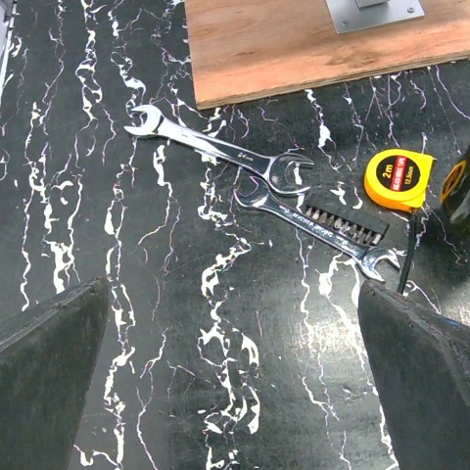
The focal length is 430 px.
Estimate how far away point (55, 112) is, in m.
0.513
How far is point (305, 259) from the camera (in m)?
0.393
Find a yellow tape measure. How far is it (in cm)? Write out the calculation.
Location: (397, 175)
Edges: (365, 171), (426, 186)
Apparent size = sqrt((426 - 365)^2 + (186 - 171)^2) = 63 px
Physical size ≈ 5.6 cm
Distance = focal length * physical size / apparent size = 430 * 5.6 / 63 = 38.2 cm
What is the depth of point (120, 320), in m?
0.395
